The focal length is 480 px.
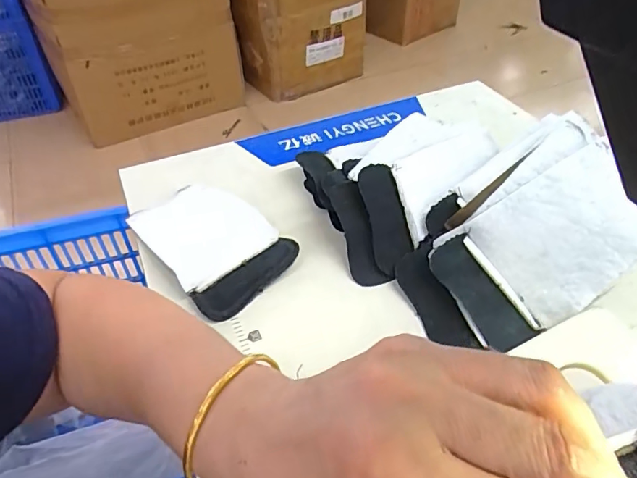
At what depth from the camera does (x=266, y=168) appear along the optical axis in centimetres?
58.9

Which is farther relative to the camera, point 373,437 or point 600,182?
point 600,182

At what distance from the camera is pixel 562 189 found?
1.334 feet

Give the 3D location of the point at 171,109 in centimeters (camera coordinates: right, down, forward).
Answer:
(-62.0, -54.7, 204.7)

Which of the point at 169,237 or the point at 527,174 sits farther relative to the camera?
the point at 169,237

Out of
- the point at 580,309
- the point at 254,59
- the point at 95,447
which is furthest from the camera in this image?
the point at 254,59

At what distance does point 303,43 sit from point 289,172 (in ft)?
6.12

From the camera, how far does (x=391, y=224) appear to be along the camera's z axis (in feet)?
1.51

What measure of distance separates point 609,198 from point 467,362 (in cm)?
32.5

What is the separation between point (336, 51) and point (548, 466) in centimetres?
239.4

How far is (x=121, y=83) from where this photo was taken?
5.984 feet

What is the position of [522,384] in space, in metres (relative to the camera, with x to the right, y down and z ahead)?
(0.061, 0.043, 0.144)

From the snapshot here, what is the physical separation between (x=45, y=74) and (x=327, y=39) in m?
1.23

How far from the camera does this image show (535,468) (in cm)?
12.8

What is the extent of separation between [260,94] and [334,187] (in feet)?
6.43

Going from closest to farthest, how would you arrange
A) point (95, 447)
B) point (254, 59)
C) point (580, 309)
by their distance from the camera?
point (580, 309) → point (95, 447) → point (254, 59)

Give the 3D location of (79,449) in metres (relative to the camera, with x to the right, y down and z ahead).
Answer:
(-0.349, 0.307, 0.707)

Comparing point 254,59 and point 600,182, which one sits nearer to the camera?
point 600,182

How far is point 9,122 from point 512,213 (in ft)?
7.60

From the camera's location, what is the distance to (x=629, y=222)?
1.302 ft

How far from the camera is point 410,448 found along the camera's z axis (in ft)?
0.41

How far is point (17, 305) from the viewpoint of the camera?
0.26m

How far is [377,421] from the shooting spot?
0.13m
